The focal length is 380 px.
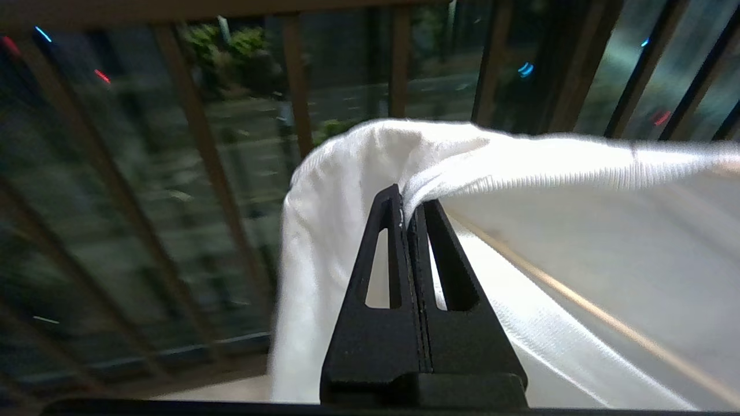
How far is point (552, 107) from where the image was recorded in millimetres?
610

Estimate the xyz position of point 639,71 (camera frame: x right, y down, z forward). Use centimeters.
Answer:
(42.5, -22.3, 59.7)

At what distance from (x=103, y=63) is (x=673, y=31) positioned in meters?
0.791

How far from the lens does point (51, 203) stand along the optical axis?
21.49 inches

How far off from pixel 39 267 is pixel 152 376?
1.345 feet

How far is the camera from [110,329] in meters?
0.757

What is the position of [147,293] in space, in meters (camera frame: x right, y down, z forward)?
(-0.430, 0.155, 0.716)

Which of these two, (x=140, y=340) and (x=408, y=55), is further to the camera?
(x=140, y=340)

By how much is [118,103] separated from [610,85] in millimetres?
729

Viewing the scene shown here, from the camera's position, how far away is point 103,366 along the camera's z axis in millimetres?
830

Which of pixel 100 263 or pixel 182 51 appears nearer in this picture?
pixel 182 51

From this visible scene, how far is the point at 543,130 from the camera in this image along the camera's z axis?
65.1cm

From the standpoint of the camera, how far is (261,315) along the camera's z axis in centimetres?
82.9

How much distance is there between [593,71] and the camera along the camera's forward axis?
58.2cm

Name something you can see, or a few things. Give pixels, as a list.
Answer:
- garment [520,167]

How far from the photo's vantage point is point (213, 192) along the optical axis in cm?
59.5

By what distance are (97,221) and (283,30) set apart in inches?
16.36
